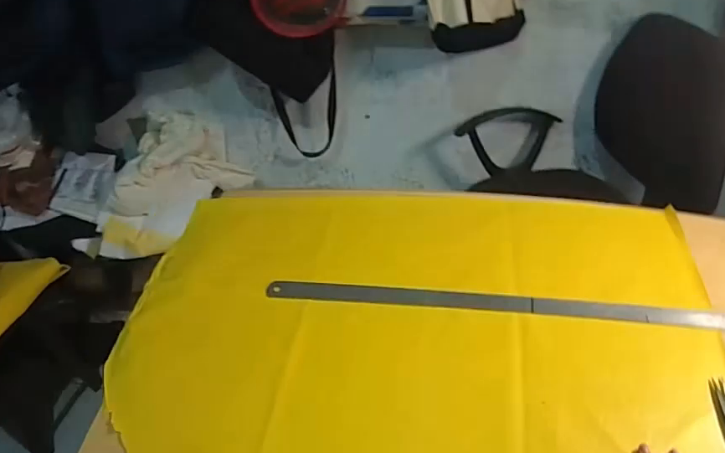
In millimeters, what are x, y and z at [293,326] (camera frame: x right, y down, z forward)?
(-81, 118, 594)

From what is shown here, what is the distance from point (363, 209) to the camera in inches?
30.89

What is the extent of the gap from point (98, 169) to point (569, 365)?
1.495m

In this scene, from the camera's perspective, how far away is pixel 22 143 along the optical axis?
4.702 feet

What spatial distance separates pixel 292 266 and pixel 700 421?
1.779 feet

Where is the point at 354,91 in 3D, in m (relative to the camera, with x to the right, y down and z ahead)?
(-0.015, -0.380, 1.411)

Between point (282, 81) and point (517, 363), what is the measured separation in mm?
1052

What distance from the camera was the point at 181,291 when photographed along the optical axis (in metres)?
0.669

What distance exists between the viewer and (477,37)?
1.149 meters

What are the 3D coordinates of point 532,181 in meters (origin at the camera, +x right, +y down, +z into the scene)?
(0.479, -0.139, 1.406)

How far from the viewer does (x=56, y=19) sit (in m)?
1.229

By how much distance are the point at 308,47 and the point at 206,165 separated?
1.766ft

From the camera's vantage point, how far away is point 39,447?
5.853ft

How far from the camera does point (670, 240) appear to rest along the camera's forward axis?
64.0cm

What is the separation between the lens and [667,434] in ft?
1.402

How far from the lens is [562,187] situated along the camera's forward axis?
1407mm
